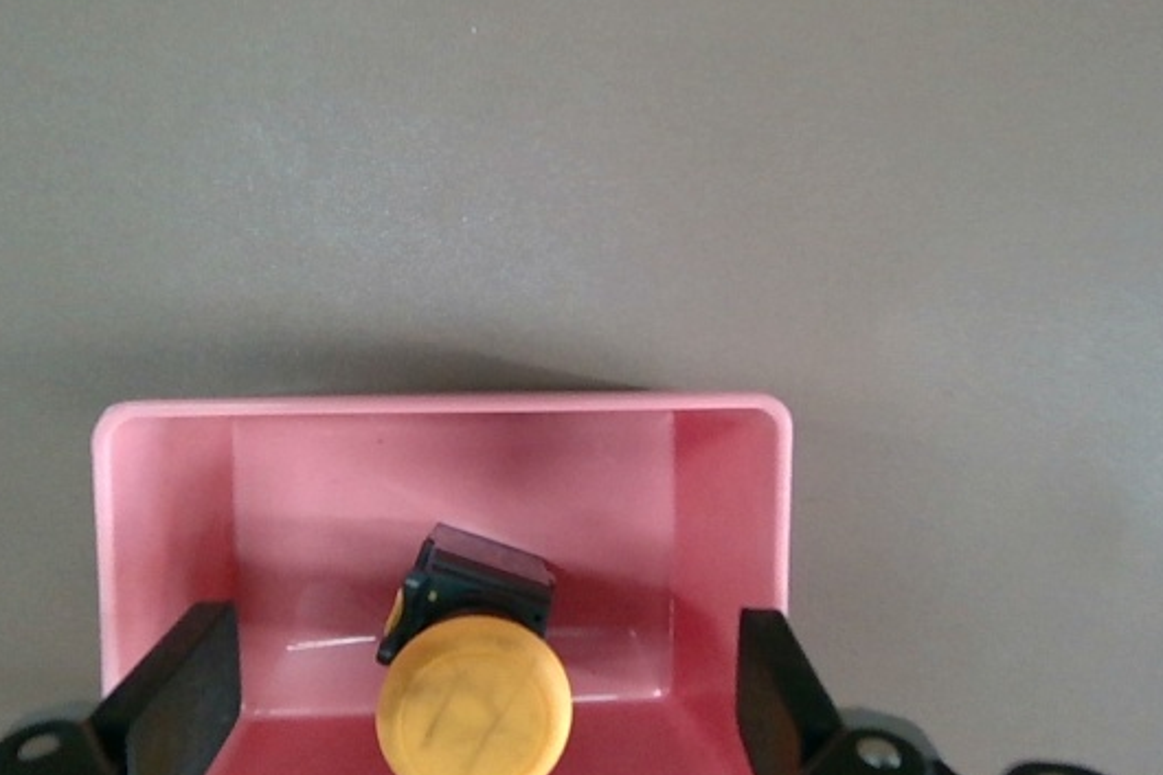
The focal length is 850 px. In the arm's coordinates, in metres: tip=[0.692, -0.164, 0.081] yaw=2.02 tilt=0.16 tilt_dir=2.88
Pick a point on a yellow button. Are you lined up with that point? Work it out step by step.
Yellow button: pixel (477, 710)
Going straight down, the gripper lands at: (493, 612)
Gap right in the picture ≈ -0.004 m
Gap up in the picture ≈ -0.017 m
Picture right, in the arm's axes = (cos(yaw), sin(yaw)) = (cos(2.02), sin(2.02)) = (-0.434, 0.901)
Picture up, in the arm's axes = (-sin(yaw), cos(yaw)) = (-0.901, -0.434)
Move = gap right × picture right + gap up × picture up = -0.004 × (-0.434, 0.901) + (-0.017) × (-0.901, -0.434) = (0.017, 0.004) m
Goal = tip + move = (0.692, -0.164) + (0.017, 0.004) = (0.709, -0.160) m
Length of the move = √(0.017² + 0.004²) = 0.017 m
Lined up (within 0.02 m)? 0.017 < 0.02, so yes
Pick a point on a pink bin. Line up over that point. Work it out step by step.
Pink bin: pixel (725, 448)
Going straight down, the gripper lands at: (493, 612)
Gap right in the picture ≈ 0.060 m
Gap up in the picture ≈ 0.026 m
Picture right, in the arm's axes = (cos(yaw), sin(yaw)) = (cos(2.02), sin(2.02)) = (-0.434, 0.901)
Picture up, in the arm's axes = (-sin(yaw), cos(yaw)) = (-0.901, -0.434)
Move = gap right × picture right + gap up × picture up = 0.060 × (-0.434, 0.901) + 0.026 × (-0.901, -0.434) = (-0.049, 0.043) m
Goal = tip + move = (0.692, -0.164) + (-0.049, 0.043) = (0.643, -0.121) m
Length of the move = √((-0.049)² + 0.043²) = 0.065 m
Lined up before moving (within 0.02 m)? 0.065 ≥ 0.02, so no
